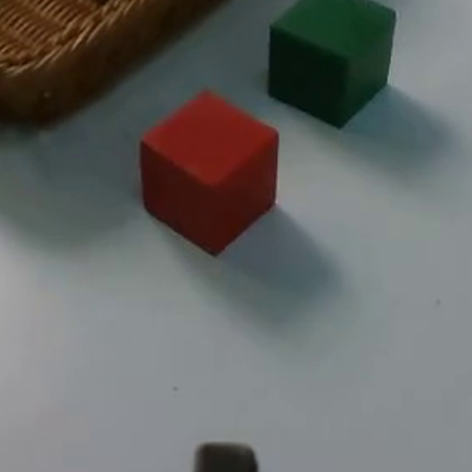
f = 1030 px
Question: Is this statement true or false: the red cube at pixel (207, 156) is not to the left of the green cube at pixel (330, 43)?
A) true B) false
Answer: B

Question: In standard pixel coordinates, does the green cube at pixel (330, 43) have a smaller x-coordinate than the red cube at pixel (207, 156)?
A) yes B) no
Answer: B

